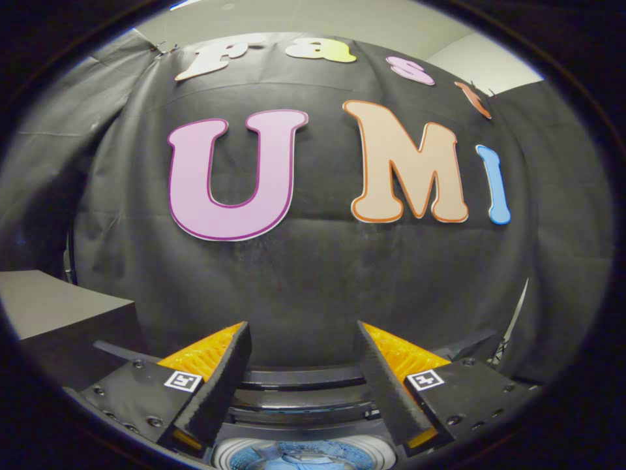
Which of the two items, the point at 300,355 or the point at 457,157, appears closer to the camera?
the point at 300,355

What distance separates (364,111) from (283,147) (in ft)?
0.691

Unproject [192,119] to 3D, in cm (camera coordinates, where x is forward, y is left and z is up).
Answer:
(36.3, 27.2, 30.9)

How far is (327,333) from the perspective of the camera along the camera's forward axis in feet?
1.241

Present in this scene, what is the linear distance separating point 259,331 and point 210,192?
1.055 feet

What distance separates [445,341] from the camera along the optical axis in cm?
39.6

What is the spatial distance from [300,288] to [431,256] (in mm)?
283

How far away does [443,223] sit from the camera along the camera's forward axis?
1.347 feet

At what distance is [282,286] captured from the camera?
37.7 centimetres

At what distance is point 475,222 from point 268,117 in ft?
1.827

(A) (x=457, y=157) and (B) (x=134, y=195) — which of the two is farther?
(A) (x=457, y=157)

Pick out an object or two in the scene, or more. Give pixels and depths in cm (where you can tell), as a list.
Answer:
- washing machine [302,391]
- black cloth wall [302,281]: 38.0 cm

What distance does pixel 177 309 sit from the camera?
1.165ft

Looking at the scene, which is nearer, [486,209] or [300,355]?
[300,355]

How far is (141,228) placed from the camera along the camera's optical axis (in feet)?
1.151

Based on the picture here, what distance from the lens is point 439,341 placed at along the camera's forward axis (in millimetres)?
395

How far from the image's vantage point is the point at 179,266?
0.360 m

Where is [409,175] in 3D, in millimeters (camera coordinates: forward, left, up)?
(398, -201, 142)
